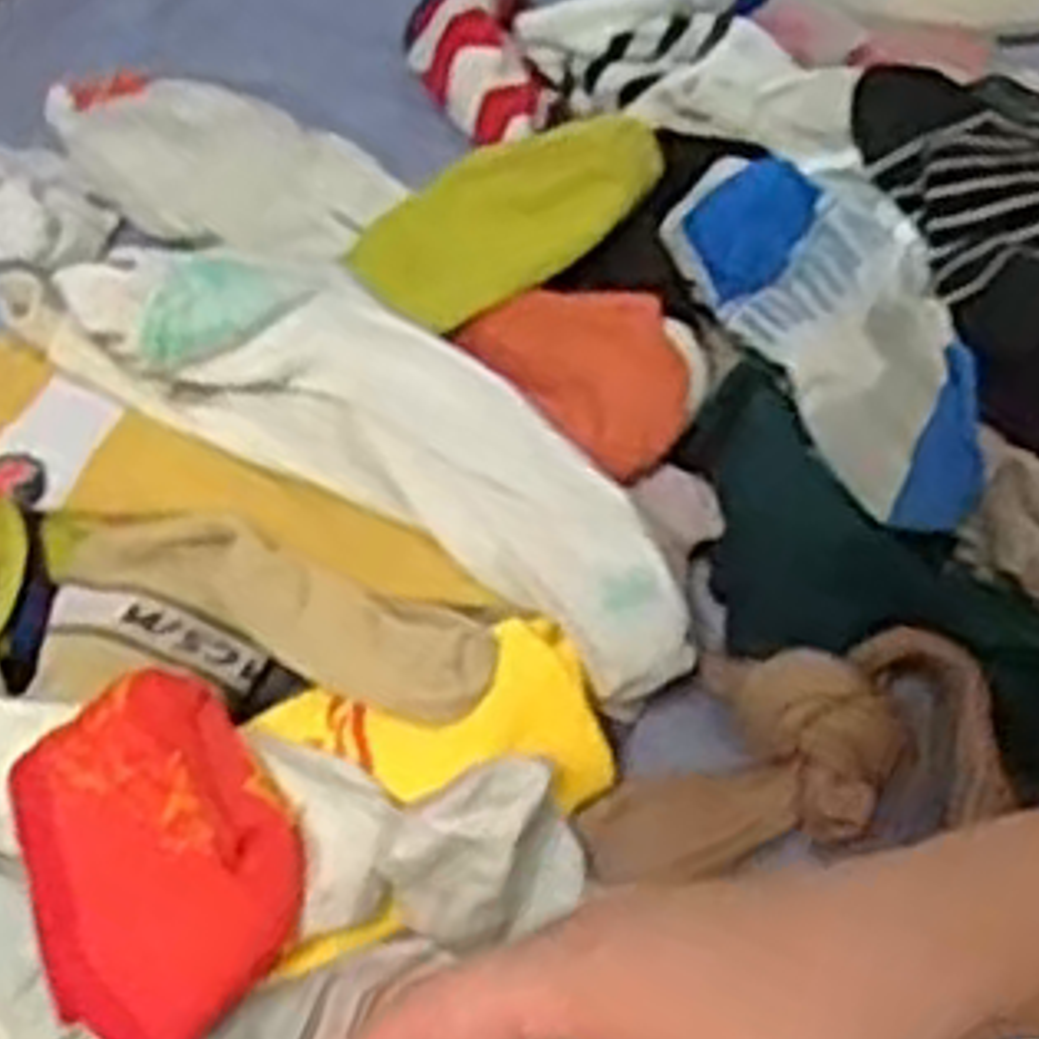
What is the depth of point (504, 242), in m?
0.66
